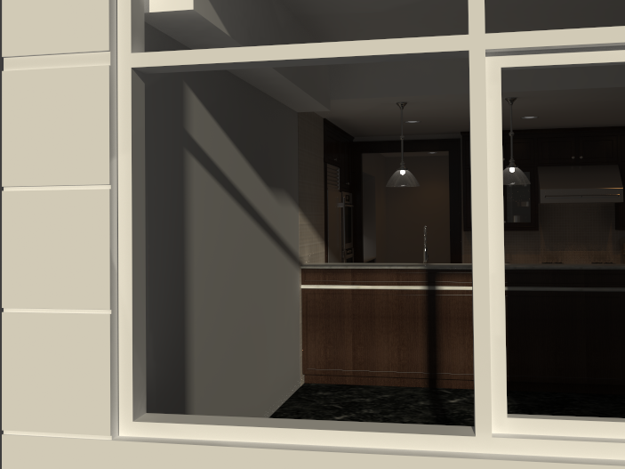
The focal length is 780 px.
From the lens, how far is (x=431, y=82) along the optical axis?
22.6 ft

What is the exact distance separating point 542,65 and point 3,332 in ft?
8.40

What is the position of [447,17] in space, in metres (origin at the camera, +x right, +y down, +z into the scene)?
(1.00, -1.61, 5.77)

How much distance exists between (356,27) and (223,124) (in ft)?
5.39

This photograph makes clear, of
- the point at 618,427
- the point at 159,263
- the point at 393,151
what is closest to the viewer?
the point at 618,427

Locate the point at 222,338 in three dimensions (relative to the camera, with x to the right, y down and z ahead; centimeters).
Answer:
(-57, 65, 497)

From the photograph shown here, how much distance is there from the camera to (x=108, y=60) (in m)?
3.34

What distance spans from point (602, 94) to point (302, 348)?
3.52m

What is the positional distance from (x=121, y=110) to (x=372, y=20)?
2930 mm

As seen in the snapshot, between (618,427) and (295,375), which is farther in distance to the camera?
(295,375)

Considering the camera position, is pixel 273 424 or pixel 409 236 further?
pixel 409 236

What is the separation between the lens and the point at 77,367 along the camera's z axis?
3385 millimetres

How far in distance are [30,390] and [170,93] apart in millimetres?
1641

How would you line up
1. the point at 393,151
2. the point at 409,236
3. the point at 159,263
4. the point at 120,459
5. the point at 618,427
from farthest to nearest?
the point at 409,236 > the point at 393,151 > the point at 159,263 > the point at 120,459 > the point at 618,427

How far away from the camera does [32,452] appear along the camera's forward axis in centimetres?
344

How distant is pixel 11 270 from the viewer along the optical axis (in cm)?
344

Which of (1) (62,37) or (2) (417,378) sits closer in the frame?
(1) (62,37)

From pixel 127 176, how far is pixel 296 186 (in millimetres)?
3727

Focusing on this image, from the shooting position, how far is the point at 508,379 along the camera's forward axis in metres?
6.89

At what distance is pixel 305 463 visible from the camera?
321cm

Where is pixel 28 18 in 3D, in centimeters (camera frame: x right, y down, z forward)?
(-125, -95, 340)

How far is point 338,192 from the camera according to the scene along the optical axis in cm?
924

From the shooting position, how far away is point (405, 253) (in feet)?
45.5
